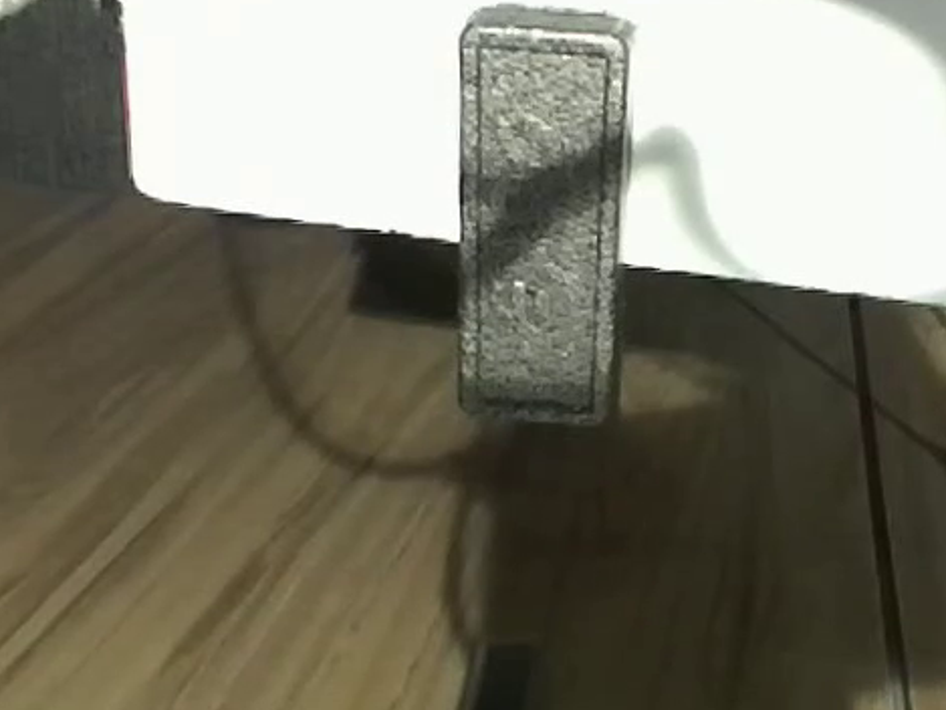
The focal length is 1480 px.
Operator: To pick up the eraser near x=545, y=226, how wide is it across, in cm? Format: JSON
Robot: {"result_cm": 4.7}
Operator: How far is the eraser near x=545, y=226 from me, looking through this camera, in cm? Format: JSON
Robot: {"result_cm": 43.5}
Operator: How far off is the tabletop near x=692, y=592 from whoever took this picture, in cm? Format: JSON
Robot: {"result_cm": 82.6}
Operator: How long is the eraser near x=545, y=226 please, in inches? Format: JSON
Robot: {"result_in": 4.8}
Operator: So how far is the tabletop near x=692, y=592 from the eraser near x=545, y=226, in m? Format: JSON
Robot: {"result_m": 0.412}
